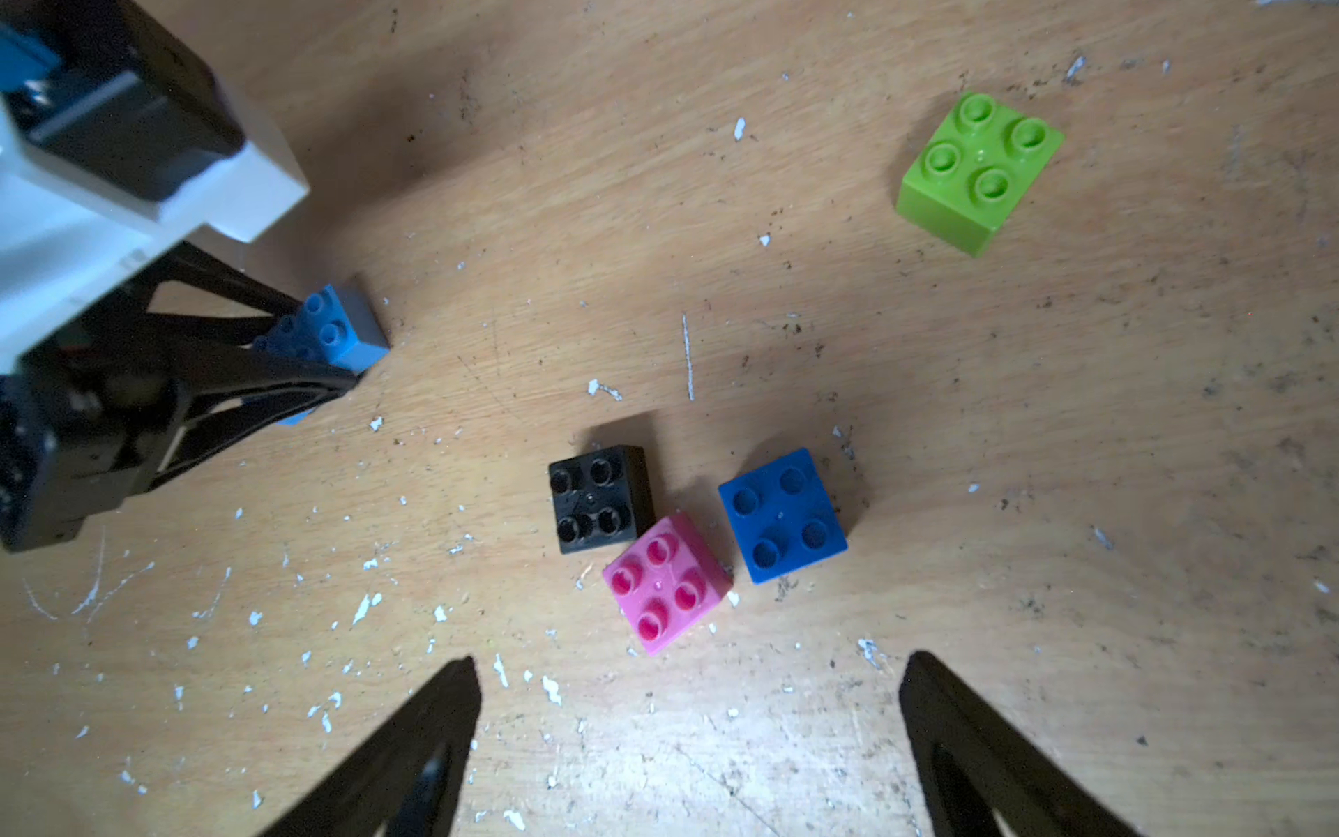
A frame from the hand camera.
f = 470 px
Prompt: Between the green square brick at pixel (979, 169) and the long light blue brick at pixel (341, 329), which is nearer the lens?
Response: the green square brick

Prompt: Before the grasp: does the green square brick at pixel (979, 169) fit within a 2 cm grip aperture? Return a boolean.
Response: false

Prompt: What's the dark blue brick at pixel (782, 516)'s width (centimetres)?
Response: 3.2 cm

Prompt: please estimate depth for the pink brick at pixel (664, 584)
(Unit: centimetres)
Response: 15.7 cm

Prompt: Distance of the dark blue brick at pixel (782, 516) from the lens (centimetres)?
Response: 14.7 cm

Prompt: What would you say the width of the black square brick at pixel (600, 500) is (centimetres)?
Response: 3.5 cm

